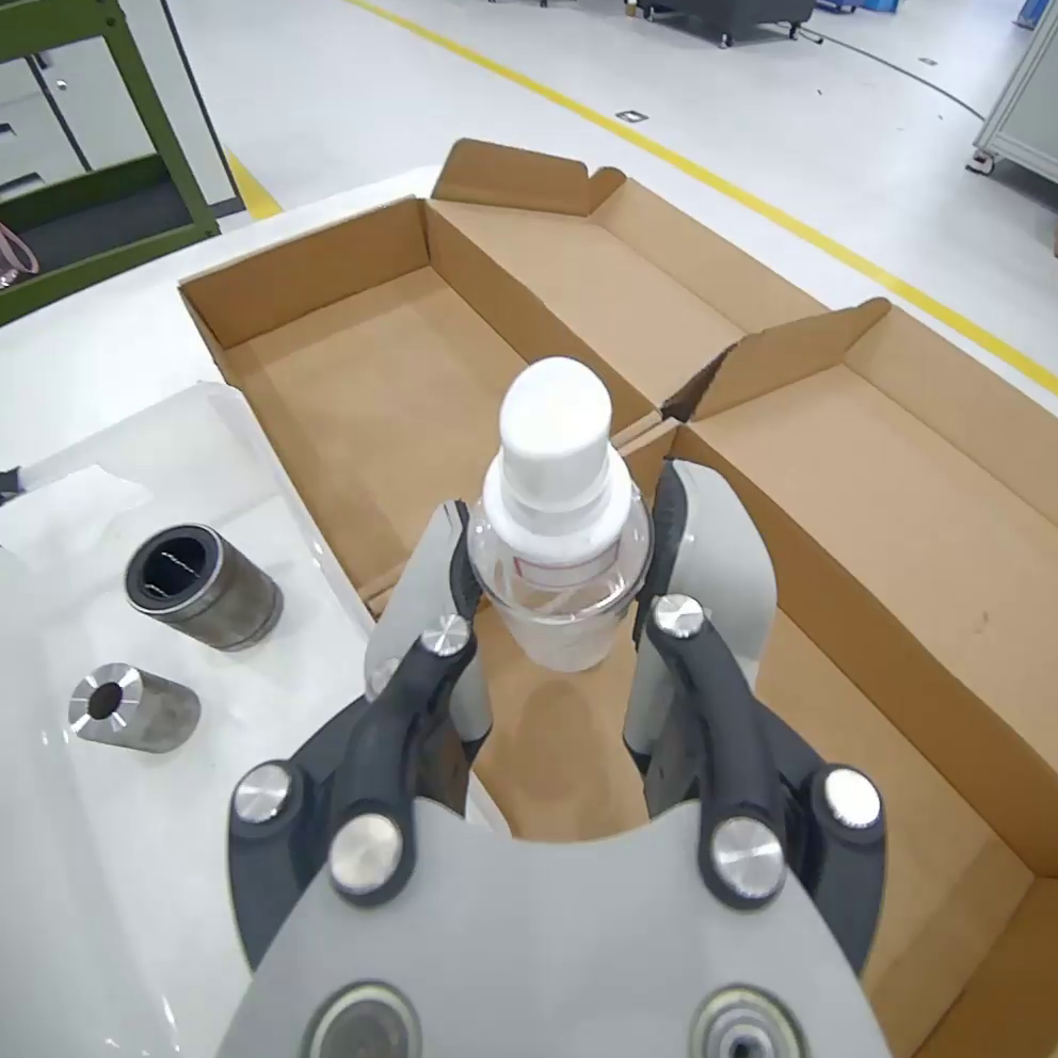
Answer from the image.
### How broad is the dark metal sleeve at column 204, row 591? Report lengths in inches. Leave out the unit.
2.1

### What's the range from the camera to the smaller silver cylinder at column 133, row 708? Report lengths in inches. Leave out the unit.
9.2

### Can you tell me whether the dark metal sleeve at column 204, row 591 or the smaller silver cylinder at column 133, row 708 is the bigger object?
dark metal sleeve

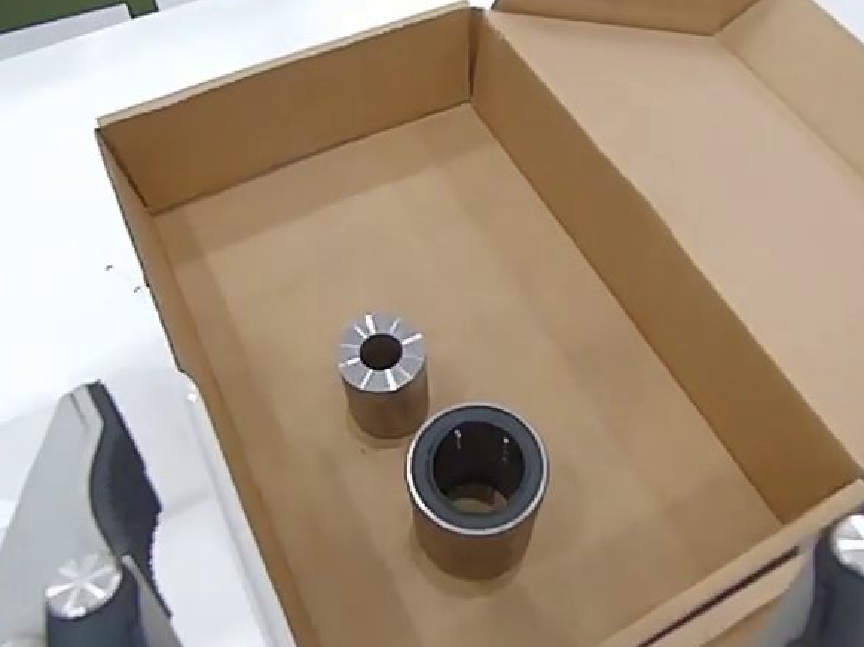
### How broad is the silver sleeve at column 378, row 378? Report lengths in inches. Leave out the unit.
1.4

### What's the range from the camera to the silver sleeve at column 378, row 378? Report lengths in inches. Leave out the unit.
11.4

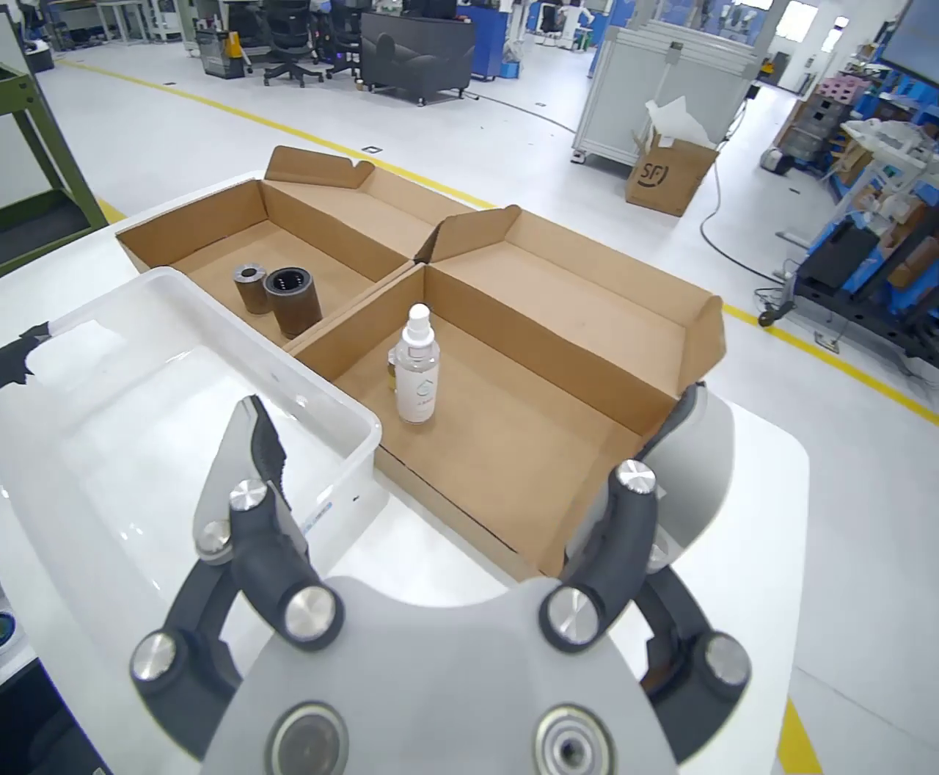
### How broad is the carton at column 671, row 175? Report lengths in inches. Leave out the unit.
15.0

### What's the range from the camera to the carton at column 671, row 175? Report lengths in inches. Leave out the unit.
75.8

